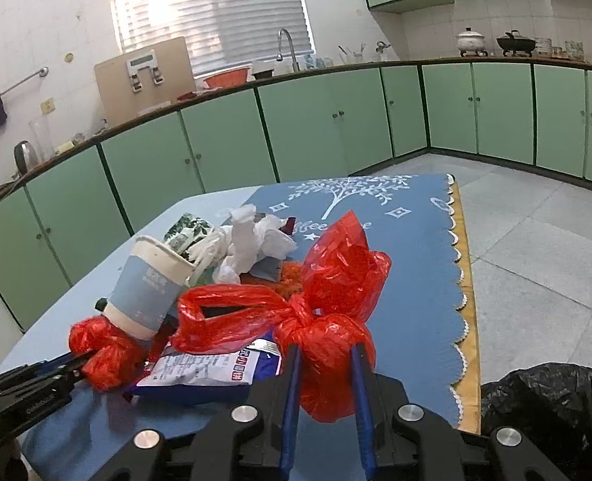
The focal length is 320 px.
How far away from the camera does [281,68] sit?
75.63 inches

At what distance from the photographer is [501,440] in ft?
0.175

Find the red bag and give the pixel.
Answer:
(231, 316)

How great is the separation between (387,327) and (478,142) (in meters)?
2.322

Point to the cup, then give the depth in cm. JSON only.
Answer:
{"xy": [147, 290], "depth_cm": 21.7}

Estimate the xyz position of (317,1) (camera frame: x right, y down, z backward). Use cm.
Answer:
(12.3, -199.3, -214.7)

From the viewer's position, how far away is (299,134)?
6.082 feet

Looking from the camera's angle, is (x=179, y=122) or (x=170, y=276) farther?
(x=179, y=122)

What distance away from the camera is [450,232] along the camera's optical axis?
32.9 cm

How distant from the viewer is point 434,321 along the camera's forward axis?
0.717ft

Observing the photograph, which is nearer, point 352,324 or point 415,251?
point 352,324

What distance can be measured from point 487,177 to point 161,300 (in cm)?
209.4

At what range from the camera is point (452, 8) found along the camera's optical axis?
2.040 meters

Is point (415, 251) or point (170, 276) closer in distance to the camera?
point (170, 276)

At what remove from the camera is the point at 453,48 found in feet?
7.401

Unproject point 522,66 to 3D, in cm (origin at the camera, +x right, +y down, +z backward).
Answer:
(136.5, -114.7, -143.7)

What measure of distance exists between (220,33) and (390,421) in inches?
96.39

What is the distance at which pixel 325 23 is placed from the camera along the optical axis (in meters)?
2.243

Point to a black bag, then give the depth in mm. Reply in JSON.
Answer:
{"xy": [579, 427], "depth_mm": 251}

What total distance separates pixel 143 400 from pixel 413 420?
0.712ft
